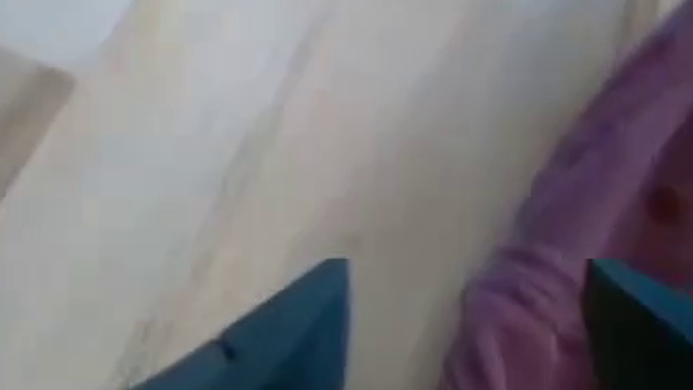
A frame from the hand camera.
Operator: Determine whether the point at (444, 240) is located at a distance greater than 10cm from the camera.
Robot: Yes
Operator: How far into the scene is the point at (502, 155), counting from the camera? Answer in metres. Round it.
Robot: 0.16m
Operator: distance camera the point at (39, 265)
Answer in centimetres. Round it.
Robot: 14cm
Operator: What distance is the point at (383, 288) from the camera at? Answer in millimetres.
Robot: 144mm
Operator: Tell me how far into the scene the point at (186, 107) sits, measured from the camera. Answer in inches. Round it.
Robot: 6in
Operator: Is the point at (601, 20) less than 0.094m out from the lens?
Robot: No
